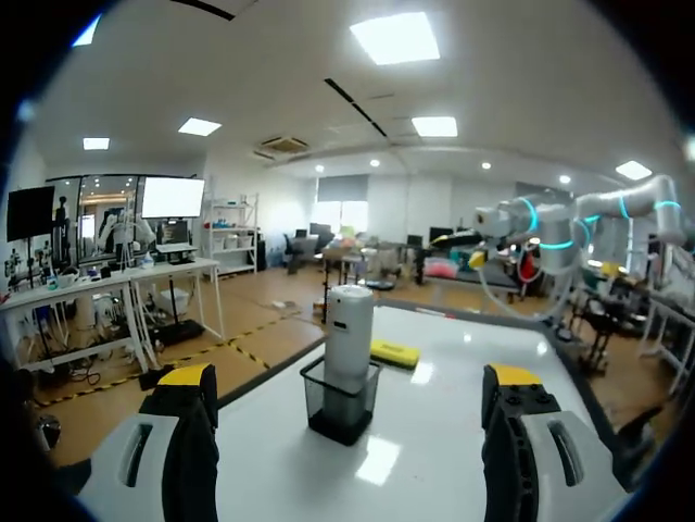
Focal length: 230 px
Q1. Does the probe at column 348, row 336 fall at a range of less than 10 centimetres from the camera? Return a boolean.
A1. False

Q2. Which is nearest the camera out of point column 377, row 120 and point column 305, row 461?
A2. Point column 305, row 461.

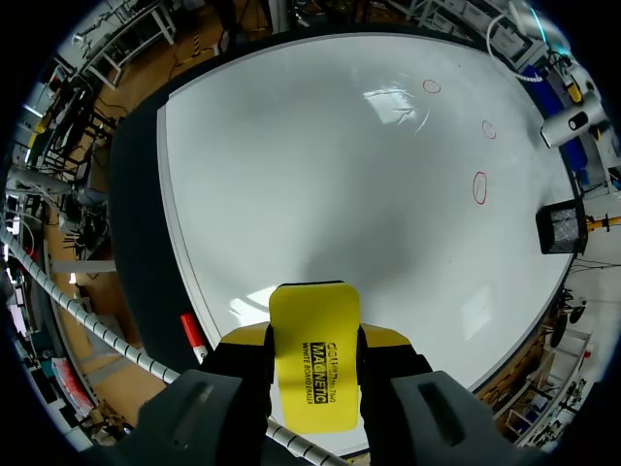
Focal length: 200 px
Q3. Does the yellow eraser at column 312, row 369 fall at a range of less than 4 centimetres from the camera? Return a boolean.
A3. False

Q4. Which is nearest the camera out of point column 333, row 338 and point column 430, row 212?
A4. Point column 333, row 338.

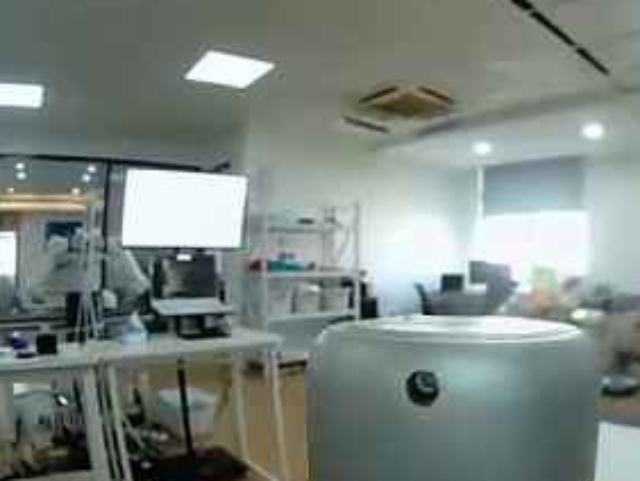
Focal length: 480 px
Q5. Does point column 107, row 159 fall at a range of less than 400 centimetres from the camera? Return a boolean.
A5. False

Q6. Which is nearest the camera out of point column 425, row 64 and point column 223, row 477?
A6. Point column 223, row 477.

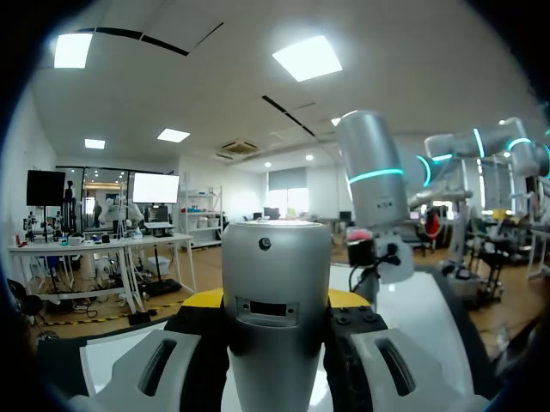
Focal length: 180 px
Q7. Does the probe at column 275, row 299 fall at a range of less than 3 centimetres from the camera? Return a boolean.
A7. False

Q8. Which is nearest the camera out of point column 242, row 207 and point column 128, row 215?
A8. Point column 128, row 215.

